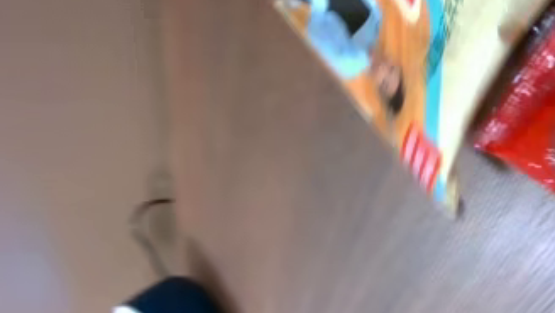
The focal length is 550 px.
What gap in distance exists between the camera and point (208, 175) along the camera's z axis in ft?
1.605

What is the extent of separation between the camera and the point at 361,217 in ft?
1.009

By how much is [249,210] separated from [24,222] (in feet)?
0.732

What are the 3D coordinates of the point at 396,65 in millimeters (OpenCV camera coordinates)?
(41, -31, 185)

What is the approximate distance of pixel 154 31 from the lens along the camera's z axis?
1.526 feet

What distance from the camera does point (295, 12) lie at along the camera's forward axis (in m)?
0.236

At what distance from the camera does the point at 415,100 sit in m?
0.184

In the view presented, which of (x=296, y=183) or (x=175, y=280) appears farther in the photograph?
(x=175, y=280)

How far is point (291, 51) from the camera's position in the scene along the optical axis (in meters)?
0.302

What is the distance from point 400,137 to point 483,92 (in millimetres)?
46

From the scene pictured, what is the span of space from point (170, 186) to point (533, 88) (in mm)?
490

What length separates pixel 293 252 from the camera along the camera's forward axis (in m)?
0.403

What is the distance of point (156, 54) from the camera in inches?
18.98

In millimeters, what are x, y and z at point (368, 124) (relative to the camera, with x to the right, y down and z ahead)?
(45, -16, 269)

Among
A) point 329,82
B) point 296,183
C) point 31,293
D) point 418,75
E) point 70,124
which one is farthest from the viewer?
point 31,293

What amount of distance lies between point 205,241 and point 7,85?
0.231 meters

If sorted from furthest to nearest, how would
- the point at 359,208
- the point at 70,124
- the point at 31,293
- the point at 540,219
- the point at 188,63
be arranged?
the point at 31,293, the point at 70,124, the point at 188,63, the point at 359,208, the point at 540,219

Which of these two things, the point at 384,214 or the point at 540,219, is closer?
the point at 540,219

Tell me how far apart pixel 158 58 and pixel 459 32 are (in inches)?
14.36

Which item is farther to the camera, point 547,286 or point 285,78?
point 285,78

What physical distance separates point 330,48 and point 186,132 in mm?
291

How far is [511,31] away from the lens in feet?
0.462

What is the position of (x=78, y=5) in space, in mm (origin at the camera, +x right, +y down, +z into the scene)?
(-141, -109, 419)
